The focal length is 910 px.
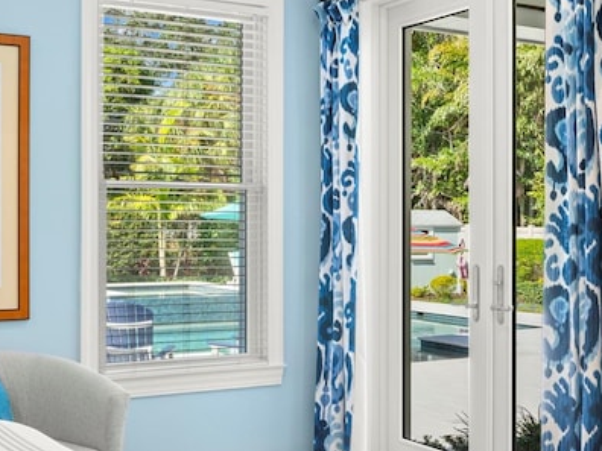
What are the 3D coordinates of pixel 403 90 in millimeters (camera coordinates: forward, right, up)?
(4594, 508, 673)

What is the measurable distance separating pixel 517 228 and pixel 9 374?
220cm

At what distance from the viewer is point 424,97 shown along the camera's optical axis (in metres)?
4.45

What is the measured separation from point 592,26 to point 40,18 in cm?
231

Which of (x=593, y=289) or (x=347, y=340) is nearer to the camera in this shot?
(x=593, y=289)

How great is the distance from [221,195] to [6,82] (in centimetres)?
119

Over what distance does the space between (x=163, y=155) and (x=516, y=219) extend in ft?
5.43

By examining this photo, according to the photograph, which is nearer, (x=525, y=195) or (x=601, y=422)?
(x=601, y=422)

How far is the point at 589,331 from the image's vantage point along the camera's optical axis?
3.22 meters

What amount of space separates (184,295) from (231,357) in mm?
415

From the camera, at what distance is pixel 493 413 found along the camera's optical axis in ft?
13.2

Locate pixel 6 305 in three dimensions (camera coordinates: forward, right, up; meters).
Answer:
(3.92, -1.29, -0.35)

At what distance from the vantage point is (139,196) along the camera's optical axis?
170 inches

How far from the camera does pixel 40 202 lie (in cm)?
402

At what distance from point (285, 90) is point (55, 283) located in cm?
152

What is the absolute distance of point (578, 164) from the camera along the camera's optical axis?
327 cm

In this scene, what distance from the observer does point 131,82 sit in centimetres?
428

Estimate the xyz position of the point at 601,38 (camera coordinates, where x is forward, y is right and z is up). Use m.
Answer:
(3.24, 1.03, 0.65)

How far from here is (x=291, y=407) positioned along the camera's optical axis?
472cm

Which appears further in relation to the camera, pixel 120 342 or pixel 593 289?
pixel 120 342

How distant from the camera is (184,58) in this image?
14.5 feet
